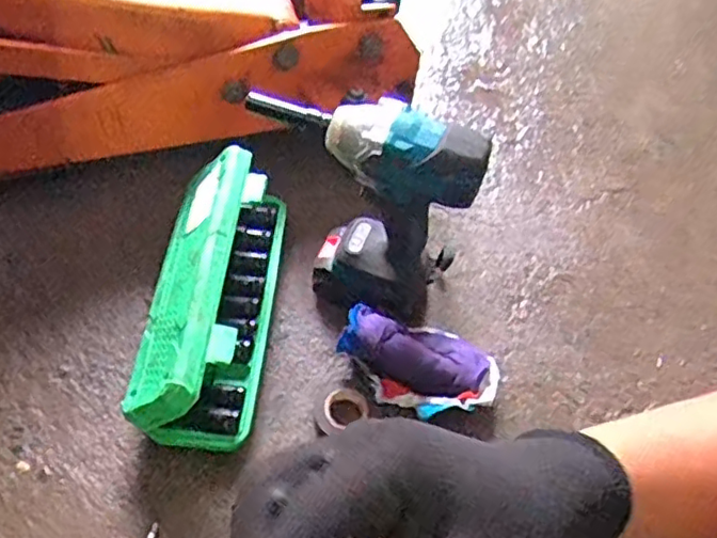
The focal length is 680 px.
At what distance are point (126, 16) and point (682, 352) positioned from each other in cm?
65.2

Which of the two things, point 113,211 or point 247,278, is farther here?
point 113,211

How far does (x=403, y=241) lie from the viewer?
0.64 m

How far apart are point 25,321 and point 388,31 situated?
49.3 centimetres

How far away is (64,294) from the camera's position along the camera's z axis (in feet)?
2.29

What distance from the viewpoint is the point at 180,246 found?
649 mm

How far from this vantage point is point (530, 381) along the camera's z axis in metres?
0.67

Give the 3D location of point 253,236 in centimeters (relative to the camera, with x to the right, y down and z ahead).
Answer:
(-11.1, -3.4, 71.3)

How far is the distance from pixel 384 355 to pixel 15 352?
361 millimetres

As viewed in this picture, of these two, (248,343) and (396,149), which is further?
(248,343)

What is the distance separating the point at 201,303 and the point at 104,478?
7.06 inches

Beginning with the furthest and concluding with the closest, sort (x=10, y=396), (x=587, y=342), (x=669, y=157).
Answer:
(x=669, y=157), (x=587, y=342), (x=10, y=396)

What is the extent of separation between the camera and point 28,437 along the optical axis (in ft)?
1.98

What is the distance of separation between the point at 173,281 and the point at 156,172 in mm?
212

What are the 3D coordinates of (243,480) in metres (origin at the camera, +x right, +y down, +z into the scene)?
(-0.100, 0.185, 0.588)

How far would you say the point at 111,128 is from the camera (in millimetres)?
744

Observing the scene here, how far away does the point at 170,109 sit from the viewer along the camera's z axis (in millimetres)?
743

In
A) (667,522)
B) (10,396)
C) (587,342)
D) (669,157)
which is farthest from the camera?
(669,157)

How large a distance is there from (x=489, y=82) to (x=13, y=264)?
2.096ft

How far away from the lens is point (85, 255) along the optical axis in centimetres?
73.1

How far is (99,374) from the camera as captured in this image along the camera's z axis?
0.64 m

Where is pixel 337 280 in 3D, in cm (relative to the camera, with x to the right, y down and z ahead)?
(-2.1, 1.1, 68.0)

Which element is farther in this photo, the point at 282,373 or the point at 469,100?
the point at 469,100
